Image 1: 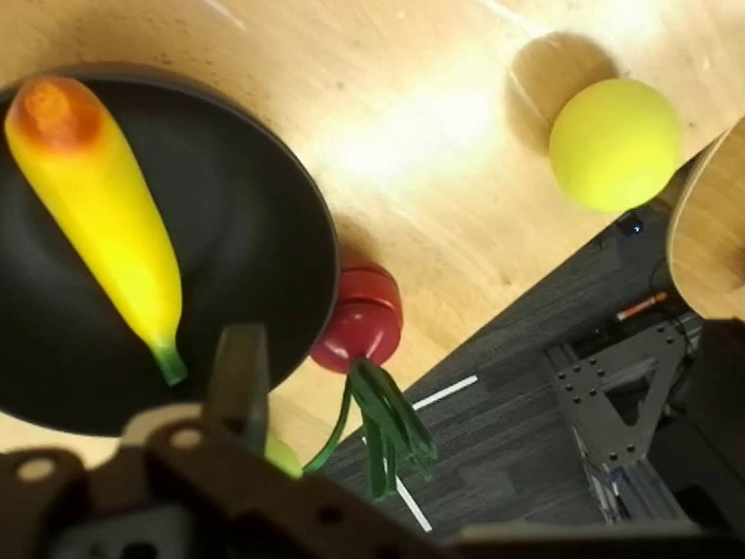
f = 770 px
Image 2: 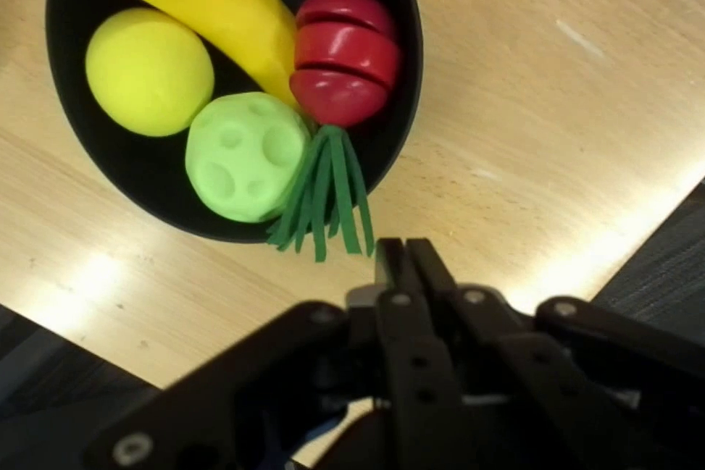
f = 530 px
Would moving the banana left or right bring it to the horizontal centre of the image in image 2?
Right
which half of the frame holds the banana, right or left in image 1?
Left
